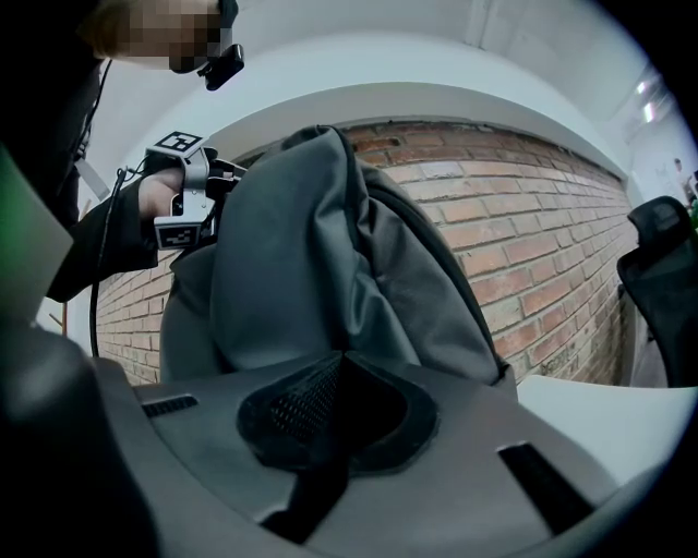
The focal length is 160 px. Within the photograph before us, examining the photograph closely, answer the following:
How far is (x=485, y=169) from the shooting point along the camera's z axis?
0.310 meters

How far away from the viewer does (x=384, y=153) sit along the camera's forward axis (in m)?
0.346

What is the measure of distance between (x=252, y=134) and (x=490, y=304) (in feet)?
2.120

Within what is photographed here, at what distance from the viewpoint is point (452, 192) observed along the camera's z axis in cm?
30.8

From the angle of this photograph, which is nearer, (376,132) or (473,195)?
(473,195)

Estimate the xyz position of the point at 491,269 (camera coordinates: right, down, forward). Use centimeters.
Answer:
(29.3, -1.2, 26.9)

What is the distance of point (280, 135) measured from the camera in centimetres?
32.5

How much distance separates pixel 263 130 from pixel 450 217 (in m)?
0.474

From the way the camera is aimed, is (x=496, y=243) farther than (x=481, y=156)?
No

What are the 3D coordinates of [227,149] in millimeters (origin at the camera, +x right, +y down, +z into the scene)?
(-304, -326, 309)

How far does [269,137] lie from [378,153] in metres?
0.277

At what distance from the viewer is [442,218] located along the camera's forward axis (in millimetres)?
300

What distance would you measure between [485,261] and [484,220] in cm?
9.4

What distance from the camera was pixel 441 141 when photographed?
339 mm

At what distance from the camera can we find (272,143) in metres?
0.343

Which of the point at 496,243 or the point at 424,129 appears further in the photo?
the point at 424,129

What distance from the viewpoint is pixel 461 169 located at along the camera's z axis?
31.7cm

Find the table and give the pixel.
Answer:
[611,409]
